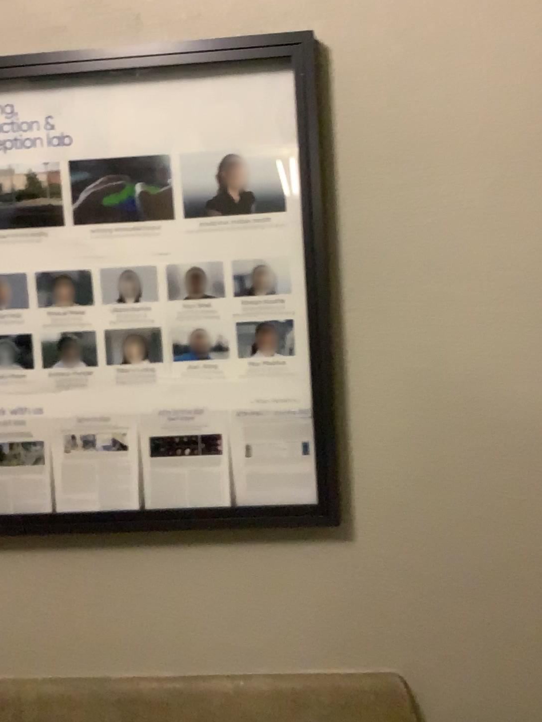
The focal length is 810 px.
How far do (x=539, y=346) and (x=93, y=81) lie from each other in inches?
47.1

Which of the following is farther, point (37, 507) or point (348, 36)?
point (37, 507)

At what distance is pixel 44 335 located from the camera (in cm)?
196

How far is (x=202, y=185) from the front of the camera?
1.86 metres

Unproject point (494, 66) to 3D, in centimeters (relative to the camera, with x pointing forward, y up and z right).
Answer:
(174, 65, 49)

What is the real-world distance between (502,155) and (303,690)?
1.32 meters

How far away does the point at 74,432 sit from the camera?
1972mm

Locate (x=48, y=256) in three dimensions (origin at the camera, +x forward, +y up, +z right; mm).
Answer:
(1931, 249, -528)

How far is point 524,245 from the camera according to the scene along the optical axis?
5.83 ft

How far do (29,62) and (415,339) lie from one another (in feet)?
3.62

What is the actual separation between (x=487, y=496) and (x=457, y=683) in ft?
1.49

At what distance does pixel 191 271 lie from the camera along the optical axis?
1887 mm

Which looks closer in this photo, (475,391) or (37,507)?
(475,391)

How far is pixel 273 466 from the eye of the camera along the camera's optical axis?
75.5 inches

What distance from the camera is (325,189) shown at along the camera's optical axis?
1.78 m

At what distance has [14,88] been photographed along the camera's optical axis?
1.90 meters

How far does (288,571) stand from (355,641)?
0.23m

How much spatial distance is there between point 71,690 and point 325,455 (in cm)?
86

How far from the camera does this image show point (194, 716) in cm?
197

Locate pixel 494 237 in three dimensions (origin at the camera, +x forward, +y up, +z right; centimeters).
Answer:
(178, 28, 50)
